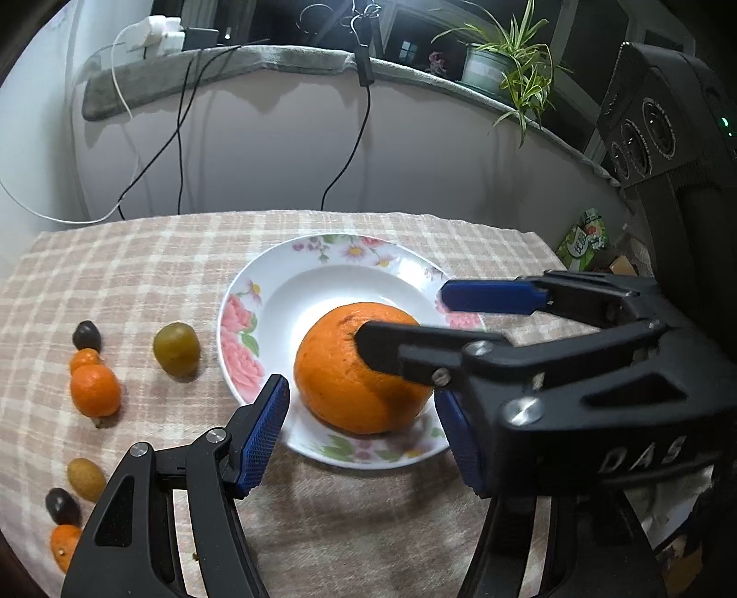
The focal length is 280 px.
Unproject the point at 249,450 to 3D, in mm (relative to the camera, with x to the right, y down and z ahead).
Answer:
(-33, 42, 69)

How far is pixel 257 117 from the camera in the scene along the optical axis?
329 millimetres

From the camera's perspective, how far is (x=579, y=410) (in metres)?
0.04

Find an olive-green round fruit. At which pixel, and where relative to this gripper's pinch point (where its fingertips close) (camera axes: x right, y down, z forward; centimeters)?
[176, 347], offset (-10.9, -1.0, 0.7)

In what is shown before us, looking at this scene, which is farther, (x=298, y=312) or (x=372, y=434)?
(x=298, y=312)

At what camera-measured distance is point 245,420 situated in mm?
81

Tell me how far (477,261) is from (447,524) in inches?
11.08

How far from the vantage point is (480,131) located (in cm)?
41.7

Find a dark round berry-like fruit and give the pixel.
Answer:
[86, 335]

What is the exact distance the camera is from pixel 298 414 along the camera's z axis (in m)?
0.14

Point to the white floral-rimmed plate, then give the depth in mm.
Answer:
(239,322), 159 mm

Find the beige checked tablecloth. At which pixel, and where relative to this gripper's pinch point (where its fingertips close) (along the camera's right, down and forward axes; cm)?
(138, 267), offset (-20.5, -6.9, 6.5)

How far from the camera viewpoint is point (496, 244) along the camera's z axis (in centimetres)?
36.5

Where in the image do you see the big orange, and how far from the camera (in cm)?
[350, 373], 11.8 cm

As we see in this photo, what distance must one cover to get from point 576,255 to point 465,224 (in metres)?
0.56

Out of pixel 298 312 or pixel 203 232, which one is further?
pixel 203 232

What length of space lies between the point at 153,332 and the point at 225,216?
15.7 centimetres

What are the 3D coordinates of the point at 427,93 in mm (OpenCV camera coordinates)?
(101, -337, 351)

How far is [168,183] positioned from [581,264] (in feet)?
3.30

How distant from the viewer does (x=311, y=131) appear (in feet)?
1.21

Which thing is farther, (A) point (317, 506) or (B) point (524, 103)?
(B) point (524, 103)

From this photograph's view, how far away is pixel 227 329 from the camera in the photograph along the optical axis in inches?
5.86
